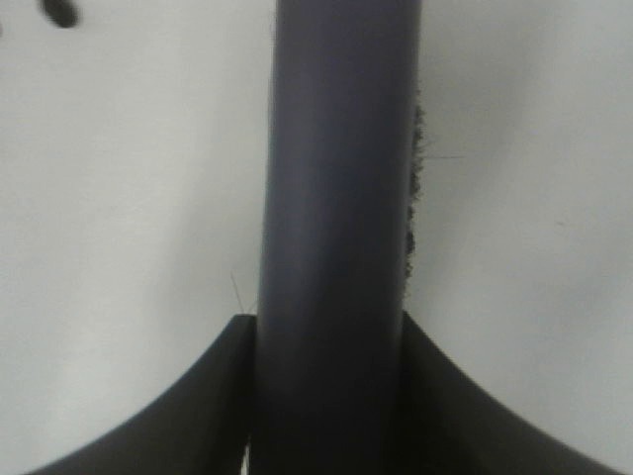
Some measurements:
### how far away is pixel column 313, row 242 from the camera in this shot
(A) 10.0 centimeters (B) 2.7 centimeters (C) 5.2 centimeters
(A) 10.0 centimeters

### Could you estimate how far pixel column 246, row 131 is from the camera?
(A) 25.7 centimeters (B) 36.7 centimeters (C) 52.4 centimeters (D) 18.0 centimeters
(D) 18.0 centimeters

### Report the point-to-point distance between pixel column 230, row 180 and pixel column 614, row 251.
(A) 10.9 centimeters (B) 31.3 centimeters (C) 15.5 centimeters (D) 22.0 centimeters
(C) 15.5 centimeters

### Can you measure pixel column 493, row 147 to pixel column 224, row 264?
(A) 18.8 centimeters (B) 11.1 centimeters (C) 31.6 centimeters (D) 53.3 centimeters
(B) 11.1 centimeters

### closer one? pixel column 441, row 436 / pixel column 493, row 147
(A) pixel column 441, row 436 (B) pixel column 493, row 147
(A) pixel column 441, row 436

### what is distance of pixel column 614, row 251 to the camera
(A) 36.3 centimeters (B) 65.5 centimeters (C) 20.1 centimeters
(C) 20.1 centimeters

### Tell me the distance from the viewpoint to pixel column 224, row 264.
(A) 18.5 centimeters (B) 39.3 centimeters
(A) 18.5 centimeters

